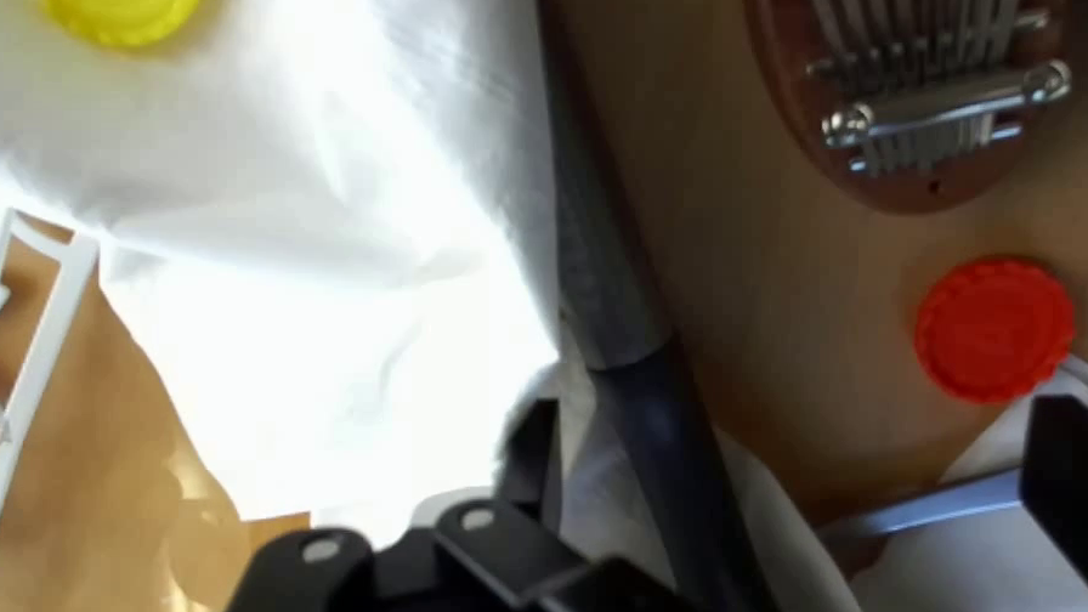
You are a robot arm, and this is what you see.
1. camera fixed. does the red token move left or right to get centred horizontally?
left
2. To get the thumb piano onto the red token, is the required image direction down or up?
down
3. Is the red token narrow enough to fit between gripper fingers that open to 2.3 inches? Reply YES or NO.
YES.
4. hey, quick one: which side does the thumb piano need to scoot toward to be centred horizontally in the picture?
left
